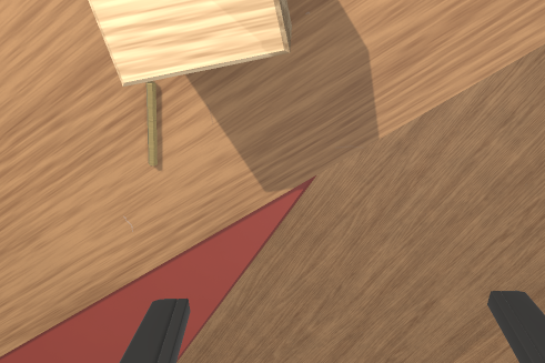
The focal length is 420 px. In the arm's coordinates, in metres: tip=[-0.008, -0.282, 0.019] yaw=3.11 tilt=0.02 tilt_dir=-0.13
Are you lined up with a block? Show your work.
Block: at (187, 16)
Going straight down, the gripper lands at: (318, 124)
Error right in the image ≈ -0.041 m
Error up in the image ≈ 0.056 m
Image right, in the arm's axes = (cos(yaw), sin(yaw)) = (cos(3.11), sin(3.11)) = (-1.000, 0.032)
Image up, in the arm's axes = (-sin(yaw), cos(yaw)) = (-0.032, -1.000)
Move = error right · image right + error up · image up = -0.041 · (-1.000, 0.032) + 0.056 · (-0.032, -1.000) = (0.039, -0.057) m
Target = tip + move = (-0.008, -0.282) + (0.039, -0.057) = (0.031, -0.339) m
Length of the move = √(0.039² + (-0.057)²) = 0.069 m
Lined up (within 0.02 m)? 0.069 ≥ 0.02, so no
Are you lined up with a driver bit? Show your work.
Driver bit: at (151, 122)
Going straight down, the gripper lands at: (318, 124)
Error right in the image ≈ -0.075 m
Error up in the image ≈ 0.004 m
Image right, in the arm's axes = (cos(yaw), sin(yaw)) = (cos(3.11), sin(3.11)) = (-1.000, 0.032)
Image up, in the arm's axes = (-sin(yaw), cos(yaw)) = (-0.032, -1.000)
Move = error right · image right + error up · image up = -0.075 · (-1.000, 0.032) + 0.004 · (-0.032, -1.000) = (0.075, -0.006) m
Target = tip + move = (-0.008, -0.282) + (0.075, -0.006) = (0.067, -0.288) m
Length of the move = √(0.075² + (-0.006)²) = 0.075 m
Lined up (within 0.02 m)? 0.075 ≥ 0.02, so no
